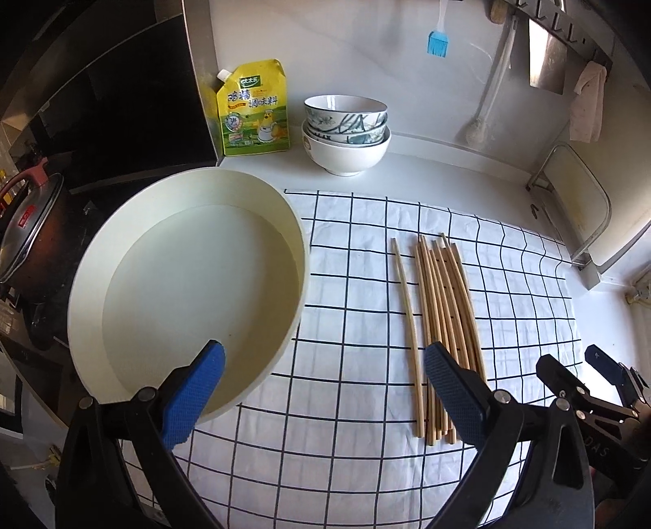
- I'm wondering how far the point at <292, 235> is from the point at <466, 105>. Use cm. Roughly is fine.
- 39 cm
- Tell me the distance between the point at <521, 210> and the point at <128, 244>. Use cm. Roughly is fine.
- 68 cm
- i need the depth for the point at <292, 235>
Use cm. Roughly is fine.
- 25 cm
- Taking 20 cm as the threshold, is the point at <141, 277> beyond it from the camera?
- yes
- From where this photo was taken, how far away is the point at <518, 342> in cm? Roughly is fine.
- 24 cm
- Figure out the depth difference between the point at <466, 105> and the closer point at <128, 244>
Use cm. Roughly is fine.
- 5 cm
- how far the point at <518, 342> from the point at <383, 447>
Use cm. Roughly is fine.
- 22 cm
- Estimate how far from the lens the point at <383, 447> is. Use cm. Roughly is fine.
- 19 cm
